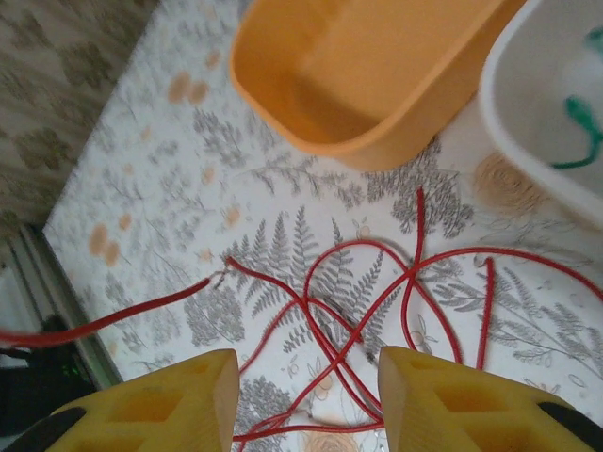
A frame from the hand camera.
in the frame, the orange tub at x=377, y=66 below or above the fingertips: above
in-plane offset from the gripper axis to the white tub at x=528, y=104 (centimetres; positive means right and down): [11.4, -4.9]
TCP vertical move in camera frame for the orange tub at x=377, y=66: up
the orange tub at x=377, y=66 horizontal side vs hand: right
